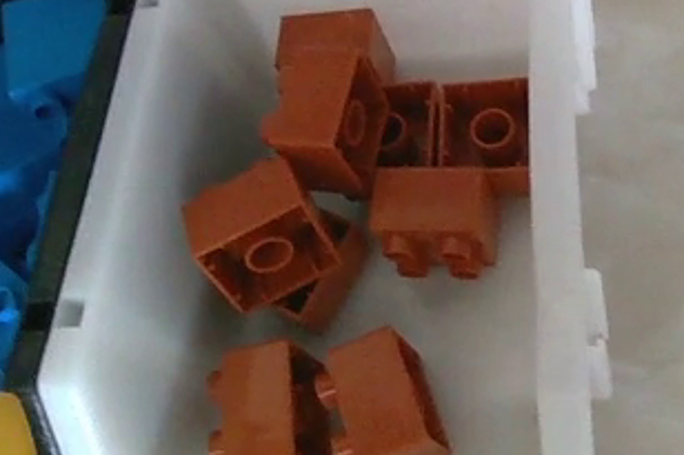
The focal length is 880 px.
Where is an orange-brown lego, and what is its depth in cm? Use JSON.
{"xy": [258, 234], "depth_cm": 23.1}
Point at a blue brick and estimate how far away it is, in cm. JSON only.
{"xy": [49, 27], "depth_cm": 25.8}
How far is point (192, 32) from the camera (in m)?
0.252
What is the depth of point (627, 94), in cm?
28.7
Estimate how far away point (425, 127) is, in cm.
27.3
